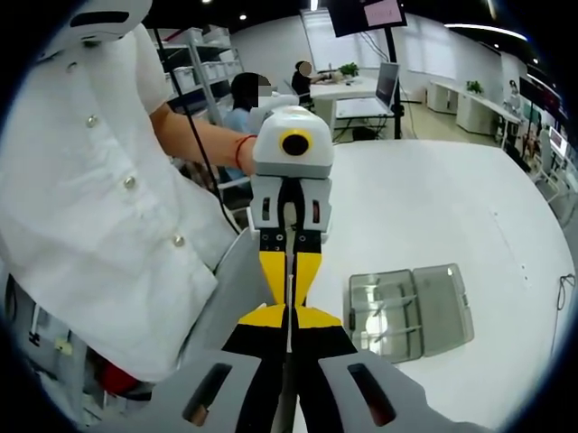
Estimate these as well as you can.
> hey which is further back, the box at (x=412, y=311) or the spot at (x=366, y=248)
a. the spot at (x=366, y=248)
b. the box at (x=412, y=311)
a
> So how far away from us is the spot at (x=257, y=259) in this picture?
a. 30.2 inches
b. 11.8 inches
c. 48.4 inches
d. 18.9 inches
b
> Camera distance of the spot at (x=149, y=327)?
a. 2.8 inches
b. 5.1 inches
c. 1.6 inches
b
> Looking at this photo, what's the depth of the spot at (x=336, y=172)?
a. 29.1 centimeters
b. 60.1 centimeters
b
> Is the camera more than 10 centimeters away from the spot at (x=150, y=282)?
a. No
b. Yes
b
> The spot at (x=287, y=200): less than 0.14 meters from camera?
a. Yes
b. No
b
